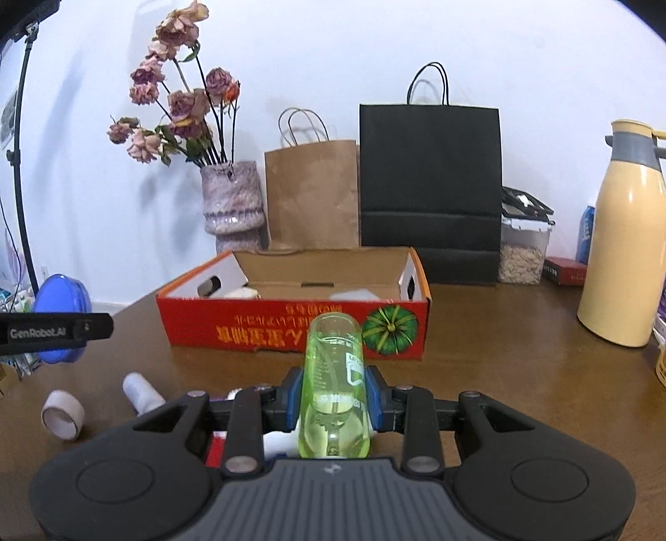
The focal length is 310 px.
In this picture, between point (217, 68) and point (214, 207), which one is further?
point (214, 207)

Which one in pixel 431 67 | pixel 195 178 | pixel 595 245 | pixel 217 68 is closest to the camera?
pixel 595 245

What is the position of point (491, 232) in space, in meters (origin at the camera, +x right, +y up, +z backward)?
(0.273, 0.119, -0.482)

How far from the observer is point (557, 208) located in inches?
20.76

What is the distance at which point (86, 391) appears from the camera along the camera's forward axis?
268 mm

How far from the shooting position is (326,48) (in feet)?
1.654

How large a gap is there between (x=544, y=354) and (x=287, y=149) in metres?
0.579

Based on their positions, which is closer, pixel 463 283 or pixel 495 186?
pixel 495 186

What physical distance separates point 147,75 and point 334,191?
1.439 feet

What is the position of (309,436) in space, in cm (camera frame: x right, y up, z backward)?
(-0.9, -4.8, -10.2)

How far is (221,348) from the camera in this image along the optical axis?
0.357m

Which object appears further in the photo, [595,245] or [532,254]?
[532,254]

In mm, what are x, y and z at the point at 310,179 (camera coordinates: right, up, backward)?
(-48, 239, -574)

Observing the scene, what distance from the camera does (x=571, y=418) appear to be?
0.674 feet

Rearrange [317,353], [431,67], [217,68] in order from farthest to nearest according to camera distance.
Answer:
1. [431,67]
2. [217,68]
3. [317,353]

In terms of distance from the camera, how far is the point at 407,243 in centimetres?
52.9

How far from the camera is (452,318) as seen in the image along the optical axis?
0.406 m

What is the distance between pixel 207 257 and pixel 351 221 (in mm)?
423

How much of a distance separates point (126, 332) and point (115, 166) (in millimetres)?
681

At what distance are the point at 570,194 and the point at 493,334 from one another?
1.466 feet

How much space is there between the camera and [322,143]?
54.6 centimetres

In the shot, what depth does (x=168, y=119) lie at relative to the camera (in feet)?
2.072

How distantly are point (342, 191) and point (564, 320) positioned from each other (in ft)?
1.475
